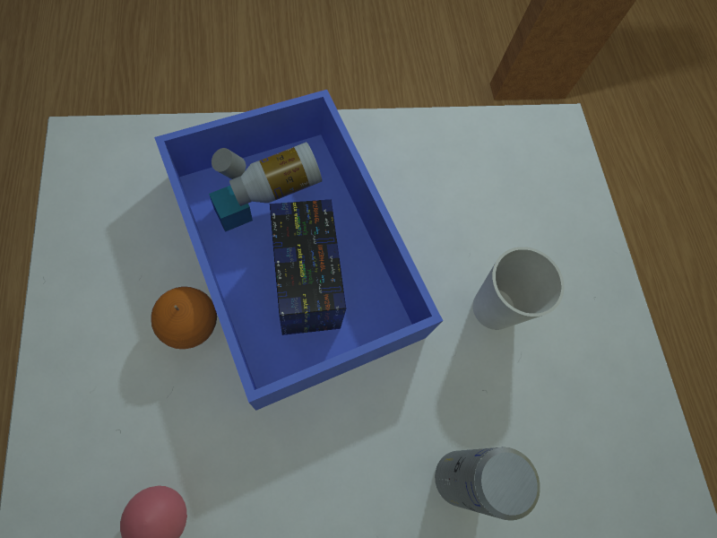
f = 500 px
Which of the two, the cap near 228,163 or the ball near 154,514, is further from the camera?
The cap.
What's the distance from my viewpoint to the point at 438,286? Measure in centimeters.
~58.6 centimeters.
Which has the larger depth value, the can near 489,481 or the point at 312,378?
The point at 312,378.
